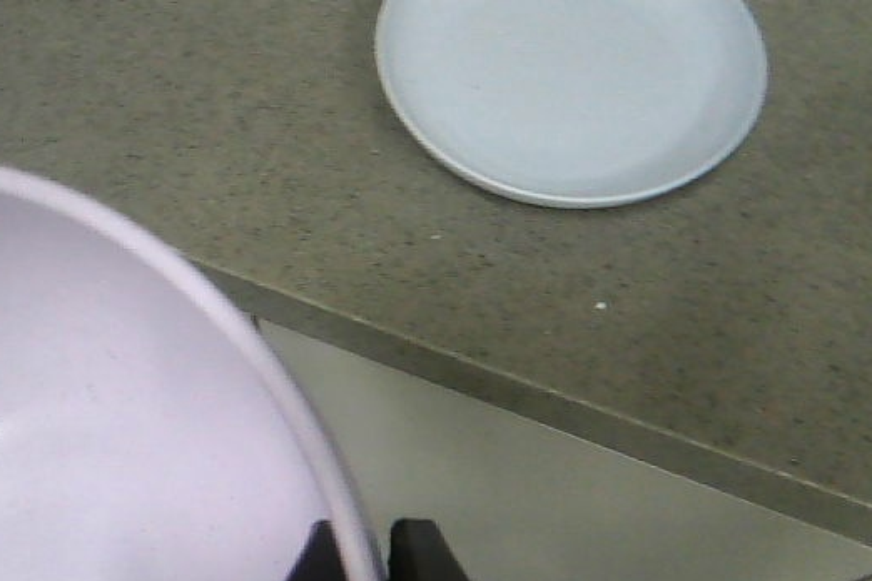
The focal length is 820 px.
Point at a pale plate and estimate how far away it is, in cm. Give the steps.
Position in the image: (570, 94)
Edge pixels: (390, 104), (764, 104)
Size in the image = 764 − 390 = 374 px
True size ≈ 20.9 cm
Depth = focal length × true size / size in the image = 820 × 20.9 / 374 = 45.8 cm
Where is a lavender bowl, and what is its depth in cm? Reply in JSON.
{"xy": [60, 501], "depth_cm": 15.7}
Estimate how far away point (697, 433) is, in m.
0.385
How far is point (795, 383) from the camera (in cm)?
40.2
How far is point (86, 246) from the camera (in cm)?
13.4
